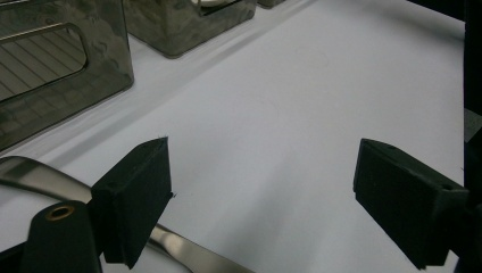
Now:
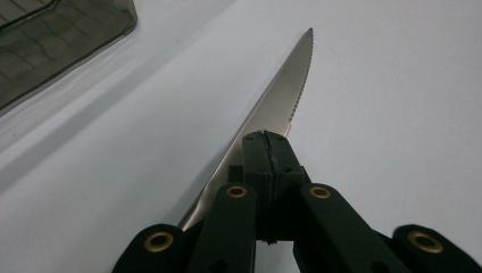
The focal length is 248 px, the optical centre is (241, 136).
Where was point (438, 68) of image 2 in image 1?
[353, 120]
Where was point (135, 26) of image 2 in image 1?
[132, 85]
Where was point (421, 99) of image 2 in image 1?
[339, 140]
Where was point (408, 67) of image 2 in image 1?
[331, 118]
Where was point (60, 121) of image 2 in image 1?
[69, 146]
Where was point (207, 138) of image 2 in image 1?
[176, 162]
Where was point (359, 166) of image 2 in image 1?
[287, 185]
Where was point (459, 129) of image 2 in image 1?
hidden
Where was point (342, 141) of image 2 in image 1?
[276, 168]
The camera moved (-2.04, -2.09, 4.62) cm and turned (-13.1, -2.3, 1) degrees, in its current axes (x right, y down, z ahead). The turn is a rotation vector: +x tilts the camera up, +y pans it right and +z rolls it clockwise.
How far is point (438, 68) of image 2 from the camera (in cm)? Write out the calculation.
In image 1: (353, 120)
Lens distortion: small
Corrected for the turn = (353, 120) rotated by (13.1, 2.3, -1) degrees = (370, 58)
Parallax in x = 370 − 438 = -68 px
Pixels from centre = 370 − 241 = 129 px
Depth = (focal length × move right − pixels from centre × move ahead) / parallax = (248 × (-2.04) − 129 × 4.62) / (-68) = (-505.92 − 595.98) / (-68) = -1101.9 / (-68) = 16.2 cm
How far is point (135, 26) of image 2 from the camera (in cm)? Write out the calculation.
In image 1: (132, 85)
Lens distortion: small
Corrected for the turn = (132, 85) rotated by (13.1, 2.3, -1) degrees = (135, 25)
Parallax in y = 25 − 26 = -1 px, too small to triangulate
Estimated depth ≈ 14.5 cm
